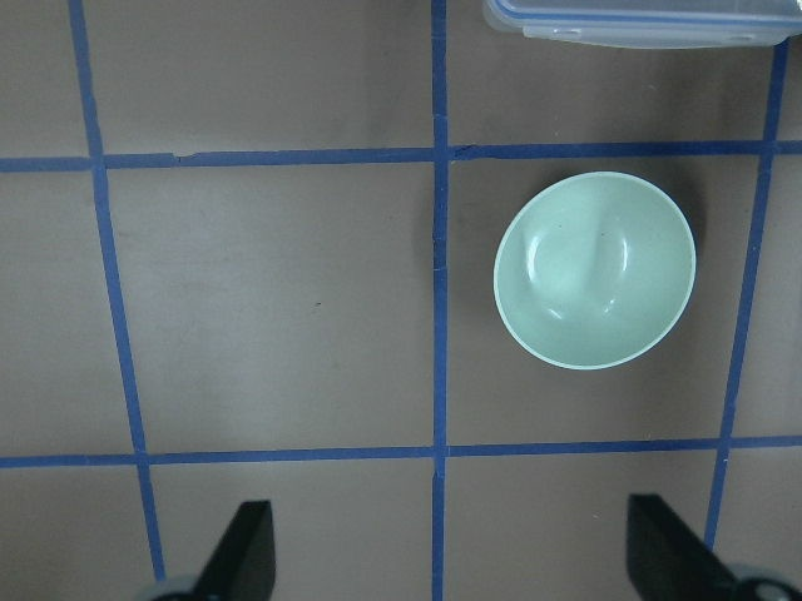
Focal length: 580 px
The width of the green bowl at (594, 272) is 133mm.
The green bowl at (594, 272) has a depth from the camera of 442mm.
